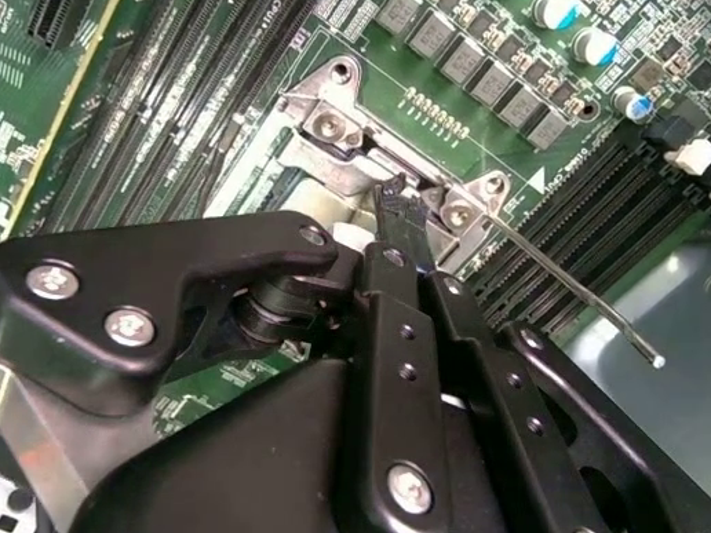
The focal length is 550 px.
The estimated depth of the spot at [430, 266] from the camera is 0.137m.
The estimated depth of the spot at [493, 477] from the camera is 0.083m.
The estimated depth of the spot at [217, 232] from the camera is 0.101m.
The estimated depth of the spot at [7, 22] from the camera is 0.138m.
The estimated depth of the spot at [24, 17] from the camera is 0.137m.
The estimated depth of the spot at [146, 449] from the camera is 0.064m.
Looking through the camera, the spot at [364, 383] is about 0.080m away.
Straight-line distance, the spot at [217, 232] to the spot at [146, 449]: 0.046m.
